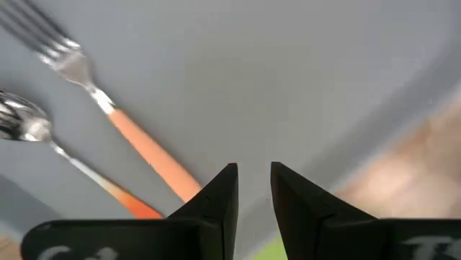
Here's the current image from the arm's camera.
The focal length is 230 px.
Sweeping the fork located at (137,137) closer to the spoon located at (29,124): fingers go on which side of the fork located at (137,137), right or left, in the camera view?
Answer: right
Imagine wiping the image blank with a sideways stroke beginning at the right border. Does the fork located at (137,137) vanish ahead of the centre point?
Answer: no
To separate the spoon located at (29,124) from the gripper, is it good advice to move the spoon located at (29,124) toward the camera image's left?
Answer: yes
